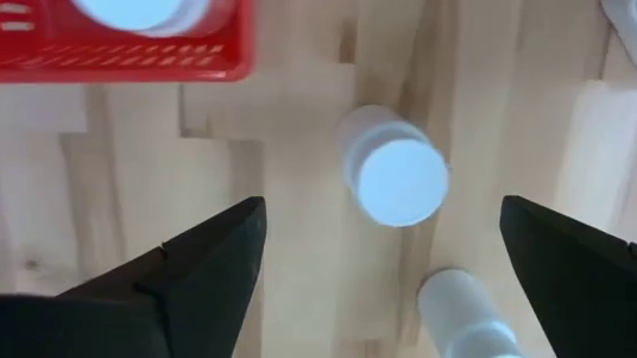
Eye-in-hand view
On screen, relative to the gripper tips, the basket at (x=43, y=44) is higher.
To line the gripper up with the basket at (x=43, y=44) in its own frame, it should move 6.0 in to the left and 1.6 in up.
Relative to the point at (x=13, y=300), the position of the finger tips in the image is higher.
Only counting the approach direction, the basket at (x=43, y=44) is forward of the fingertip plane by 3.3 in.
